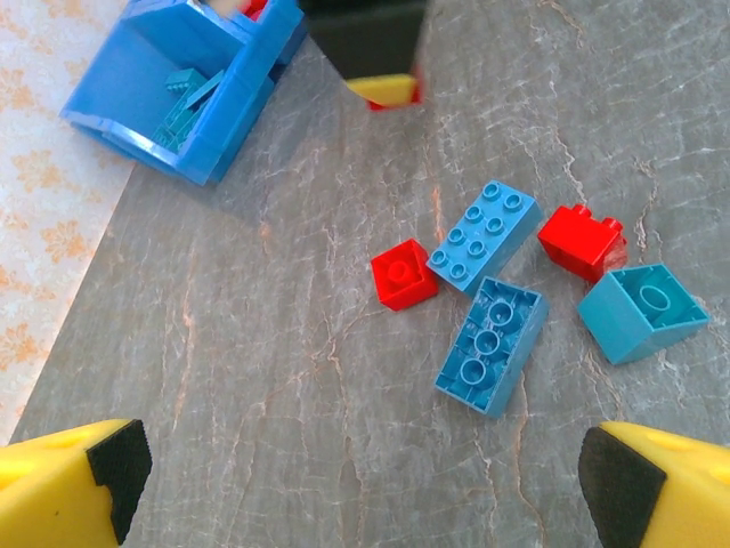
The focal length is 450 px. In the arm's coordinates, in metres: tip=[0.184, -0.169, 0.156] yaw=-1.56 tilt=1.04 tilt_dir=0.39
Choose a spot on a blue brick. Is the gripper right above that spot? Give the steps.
Blue brick: at (637, 311)
Going straight down, the gripper lands at: (545, 474)
Gap right in the image ≈ 0.055 m
Gap up in the image ≈ 0.057 m
Image right, in the arm's axes = (cos(yaw), sin(yaw)) = (cos(-1.56), sin(-1.56)) = (0.011, -1.000)
Image up, in the arm's axes = (-sin(yaw), cos(yaw)) = (1.000, 0.011)
Move = gap right * image right + gap up * image up = 0.055 * (0.011, -1.000) + 0.057 * (1.000, 0.011) = (0.058, -0.054) m
Target = tip + move = (0.184, -0.169) + (0.058, -0.054) = (0.242, -0.223) m
Distance to move = sqrt(0.058^2 + (-0.054)^2) = 0.079 m
Lined up (within 0.02 m)? 0.079 >= 0.02, so no
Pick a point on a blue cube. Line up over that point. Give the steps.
Blue cube: at (500, 219)
Going straight down, the gripper lands at: (545, 474)
Gap right in the image ≈ 0.005 m (measured parallel to the ground, though from here the point appears left of the landing spot)
Gap up in the image ≈ 0.126 m
Image right, in the arm's axes = (cos(yaw), sin(yaw)) = (cos(-1.56), sin(-1.56)) = (0.011, -1.000)
Image up, in the arm's axes = (-sin(yaw), cos(yaw)) = (1.000, 0.011)
Move = gap right * image right + gap up * image up = 0.005 * (0.011, -1.000) + 0.126 * (1.000, 0.011) = (0.126, -0.004) m
Target = tip + move = (0.184, -0.169) + (0.126, -0.004) = (0.310, -0.173) m
Distance to move = sqrt(0.126^2 + (-0.004)^2) = 0.126 m
Lined up before moving (within 0.02 m)? 0.126 >= 0.02, so no
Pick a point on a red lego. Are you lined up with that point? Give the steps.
Red lego: at (586, 246)
Going straight down, the gripper lands at: (545, 474)
Gap right in the image ≈ 0.044 m
Gap up in the image ≈ 0.093 m
Image right, in the arm's axes = (cos(yaw), sin(yaw)) = (cos(-1.56), sin(-1.56)) = (0.011, -1.000)
Image up, in the arm's axes = (-sin(yaw), cos(yaw)) = (1.000, 0.011)
Move = gap right * image right + gap up * image up = 0.044 * (0.011, -1.000) + 0.093 * (1.000, 0.011) = (0.093, -0.043) m
Target = tip + move = (0.184, -0.169) + (0.093, -0.043) = (0.277, -0.212) m
Distance to move = sqrt(0.093^2 + (-0.043)^2) = 0.102 m
Lined up (within 0.02 m)? 0.102 >= 0.02, so no
